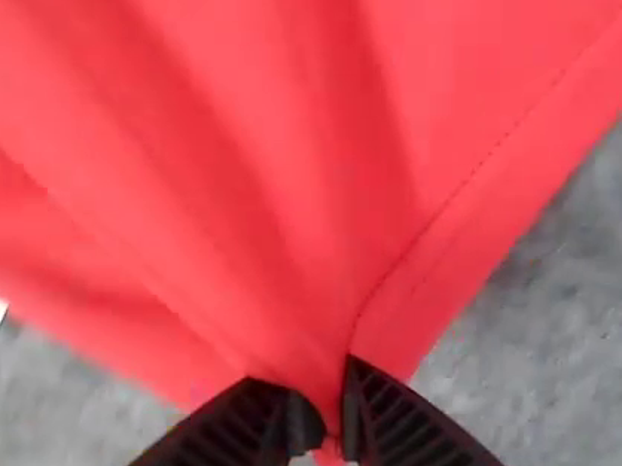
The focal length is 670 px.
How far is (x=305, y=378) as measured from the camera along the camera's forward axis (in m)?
0.127

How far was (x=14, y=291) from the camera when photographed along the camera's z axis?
163 mm

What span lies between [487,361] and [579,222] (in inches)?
1.72

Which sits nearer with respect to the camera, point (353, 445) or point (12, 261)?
point (353, 445)

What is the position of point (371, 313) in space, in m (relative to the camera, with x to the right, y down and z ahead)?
(0.014, 0.019, 0.156)

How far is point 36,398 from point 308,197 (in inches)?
3.77

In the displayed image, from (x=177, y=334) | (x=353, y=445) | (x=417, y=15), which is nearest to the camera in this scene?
(x=353, y=445)

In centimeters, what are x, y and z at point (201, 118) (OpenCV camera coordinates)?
(-2.3, -2.4, 14.8)

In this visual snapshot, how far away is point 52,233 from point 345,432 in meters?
0.085

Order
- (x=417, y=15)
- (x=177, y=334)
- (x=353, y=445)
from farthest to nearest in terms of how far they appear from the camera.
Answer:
(x=177, y=334)
(x=417, y=15)
(x=353, y=445)

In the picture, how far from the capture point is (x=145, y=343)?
0.166 m

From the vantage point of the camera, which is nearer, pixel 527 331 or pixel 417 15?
pixel 417 15

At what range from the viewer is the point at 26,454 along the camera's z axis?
19.2cm

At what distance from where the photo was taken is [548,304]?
6.66 inches

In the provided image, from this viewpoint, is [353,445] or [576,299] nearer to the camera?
[353,445]

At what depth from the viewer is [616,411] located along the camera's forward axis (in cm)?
18.1

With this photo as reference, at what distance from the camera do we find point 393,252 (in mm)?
157

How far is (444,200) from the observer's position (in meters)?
0.154

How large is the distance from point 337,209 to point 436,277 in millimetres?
28

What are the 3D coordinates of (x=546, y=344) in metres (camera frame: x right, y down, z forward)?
(0.063, 0.030, 0.173)

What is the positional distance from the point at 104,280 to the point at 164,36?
0.057m

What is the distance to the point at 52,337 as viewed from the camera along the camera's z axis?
0.575ft

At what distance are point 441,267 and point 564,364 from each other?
5.1 cm
